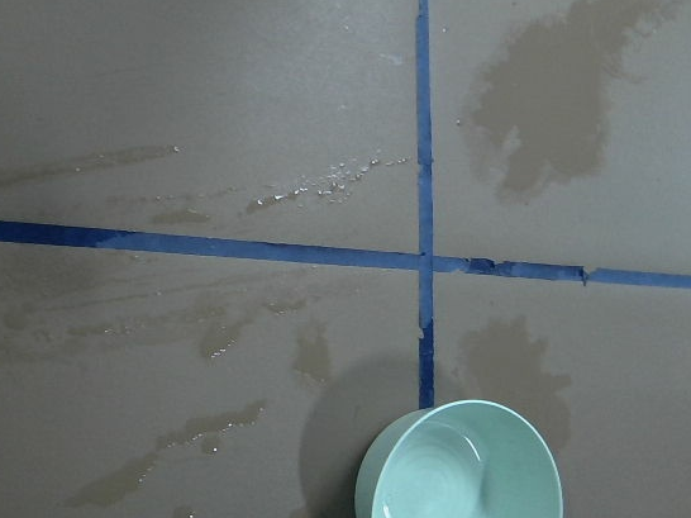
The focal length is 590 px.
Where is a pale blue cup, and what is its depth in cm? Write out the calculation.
Location: (460, 497)
Edges: (356, 490), (560, 490)
Size in the image = 560 - 356 = 204 px
Real size ≈ 11.6 cm
Depth = focal length · real size / size in the image = 590 · 11.6 / 204 = 33.5 cm
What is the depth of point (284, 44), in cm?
34.5
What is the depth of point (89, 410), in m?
0.294
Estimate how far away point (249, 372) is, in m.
0.323
